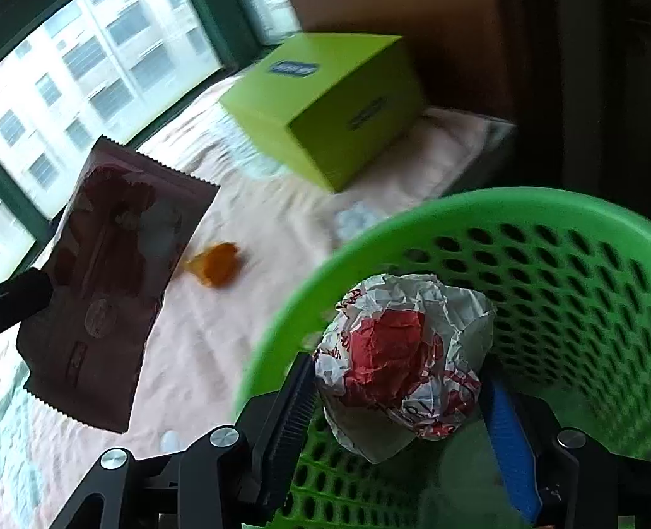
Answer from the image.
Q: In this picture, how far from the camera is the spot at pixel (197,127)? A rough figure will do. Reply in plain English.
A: From where the picture was taken, the spot at pixel (197,127) is about 0.67 meters away.
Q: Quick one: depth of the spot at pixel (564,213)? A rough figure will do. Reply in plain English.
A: The distance between the lens and the spot at pixel (564,213) is 0.20 meters.
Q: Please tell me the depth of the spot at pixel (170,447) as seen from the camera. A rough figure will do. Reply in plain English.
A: Along the camera's viewing axis, the spot at pixel (170,447) is 0.26 meters out.
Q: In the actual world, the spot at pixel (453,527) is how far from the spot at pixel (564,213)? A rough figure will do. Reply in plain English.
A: The direct distance between the spot at pixel (453,527) and the spot at pixel (564,213) works out to 0.27 meters.
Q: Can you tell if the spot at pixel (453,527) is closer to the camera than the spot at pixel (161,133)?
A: Yes
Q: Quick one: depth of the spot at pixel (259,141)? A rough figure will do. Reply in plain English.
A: Along the camera's viewing axis, the spot at pixel (259,141) is 0.43 meters out.
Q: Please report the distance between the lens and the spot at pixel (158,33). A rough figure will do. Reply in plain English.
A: The z-distance from the camera to the spot at pixel (158,33) is 0.72 meters.
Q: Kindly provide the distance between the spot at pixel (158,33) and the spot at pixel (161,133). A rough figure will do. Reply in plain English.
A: Taking depth into account, the spot at pixel (158,33) and the spot at pixel (161,133) are 0.25 meters apart.
